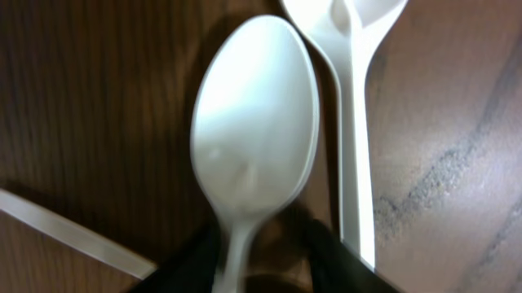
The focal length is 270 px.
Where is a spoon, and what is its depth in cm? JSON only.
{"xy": [254, 133], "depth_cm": 8.2}
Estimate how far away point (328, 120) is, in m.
0.09
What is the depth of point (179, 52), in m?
0.09
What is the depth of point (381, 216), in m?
0.09
